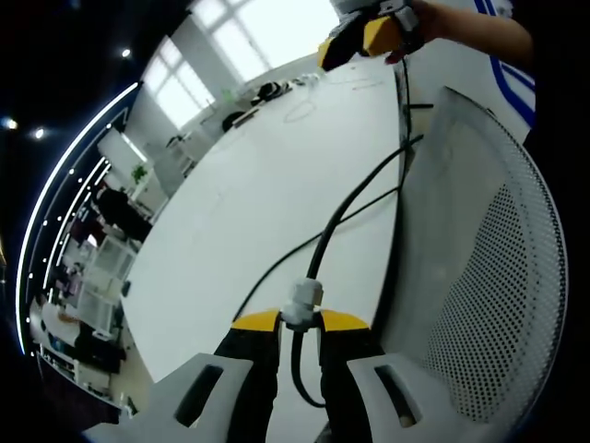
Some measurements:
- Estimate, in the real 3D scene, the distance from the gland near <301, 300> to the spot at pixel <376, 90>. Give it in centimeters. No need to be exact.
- around 94 cm
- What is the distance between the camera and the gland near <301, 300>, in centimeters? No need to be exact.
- around 11 cm
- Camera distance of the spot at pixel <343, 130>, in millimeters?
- around 582 mm
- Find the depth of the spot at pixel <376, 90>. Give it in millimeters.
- around 691 mm
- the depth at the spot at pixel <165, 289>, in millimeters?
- around 516 mm
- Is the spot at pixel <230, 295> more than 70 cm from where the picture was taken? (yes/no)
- no
